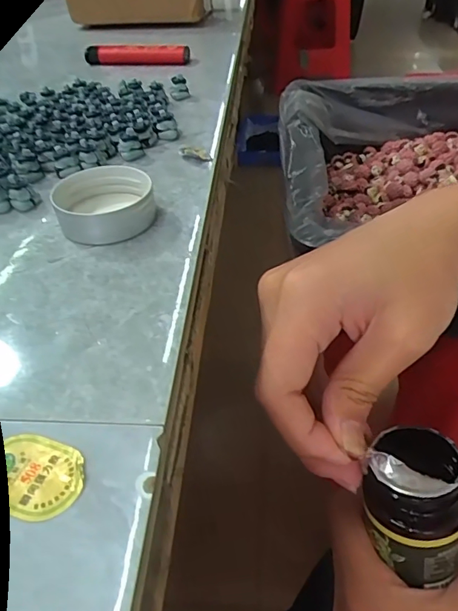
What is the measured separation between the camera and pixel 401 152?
2.046 ft

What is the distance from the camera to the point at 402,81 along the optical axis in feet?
2.203

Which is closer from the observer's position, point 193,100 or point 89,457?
point 89,457

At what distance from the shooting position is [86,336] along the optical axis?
0.146 m

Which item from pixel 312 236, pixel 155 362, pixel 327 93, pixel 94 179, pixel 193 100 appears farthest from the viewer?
pixel 327 93

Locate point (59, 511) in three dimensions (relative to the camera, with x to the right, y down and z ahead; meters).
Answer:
(-0.038, 0.047, 0.106)

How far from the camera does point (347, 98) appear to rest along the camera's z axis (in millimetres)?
673

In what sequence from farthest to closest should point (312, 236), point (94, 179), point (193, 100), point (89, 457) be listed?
point (312, 236) → point (193, 100) → point (94, 179) → point (89, 457)

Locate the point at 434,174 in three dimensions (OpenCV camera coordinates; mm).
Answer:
(256, -162, 583)

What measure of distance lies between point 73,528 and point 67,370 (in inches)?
1.82

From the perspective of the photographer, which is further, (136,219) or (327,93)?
(327,93)

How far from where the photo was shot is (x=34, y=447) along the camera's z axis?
4.65 inches

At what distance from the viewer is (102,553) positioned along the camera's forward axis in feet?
0.325

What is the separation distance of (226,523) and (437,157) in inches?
26.09

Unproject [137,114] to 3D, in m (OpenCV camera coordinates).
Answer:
(-0.048, -0.100, 0.246)

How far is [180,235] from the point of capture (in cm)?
18.6

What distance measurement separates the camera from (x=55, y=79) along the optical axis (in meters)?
0.340

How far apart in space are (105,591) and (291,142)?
508 mm

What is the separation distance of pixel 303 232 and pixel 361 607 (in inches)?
11.24

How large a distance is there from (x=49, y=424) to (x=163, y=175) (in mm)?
136

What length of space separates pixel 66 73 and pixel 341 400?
0.307 m

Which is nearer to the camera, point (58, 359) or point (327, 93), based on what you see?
point (58, 359)

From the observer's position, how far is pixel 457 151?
63.0cm
